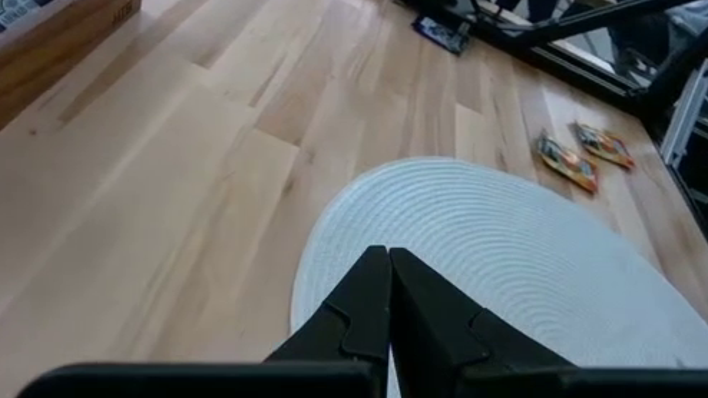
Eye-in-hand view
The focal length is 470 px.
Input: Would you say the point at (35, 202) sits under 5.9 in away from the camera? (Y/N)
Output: N
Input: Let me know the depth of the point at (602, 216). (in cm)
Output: 45.2
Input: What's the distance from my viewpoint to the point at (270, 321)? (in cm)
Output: 24.4
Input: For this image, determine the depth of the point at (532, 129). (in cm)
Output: 52.0
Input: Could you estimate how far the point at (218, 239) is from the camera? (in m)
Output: 0.265
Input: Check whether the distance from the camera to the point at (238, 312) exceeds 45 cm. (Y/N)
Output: N
